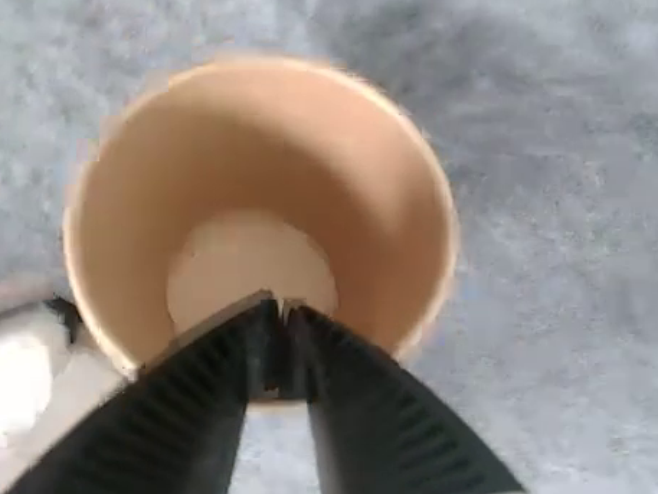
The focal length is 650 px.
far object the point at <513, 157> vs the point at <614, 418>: The point at <614, 418>.
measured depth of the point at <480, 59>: 19.2cm.
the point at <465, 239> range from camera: 22.7cm.
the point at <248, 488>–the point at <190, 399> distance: 21.5cm.
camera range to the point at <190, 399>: 10.1cm.
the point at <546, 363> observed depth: 25.7cm.
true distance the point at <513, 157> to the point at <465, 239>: 3.3cm.
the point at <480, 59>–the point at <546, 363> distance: 12.5cm.
